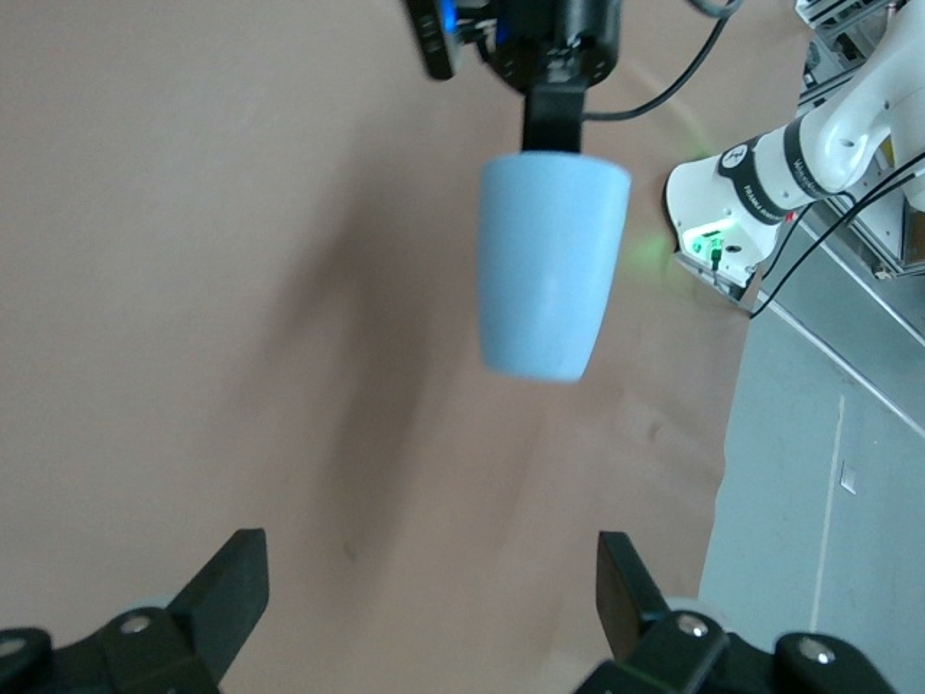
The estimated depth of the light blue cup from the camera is 29.2cm.
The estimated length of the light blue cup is 12.1cm.
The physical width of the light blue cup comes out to 7.6cm.
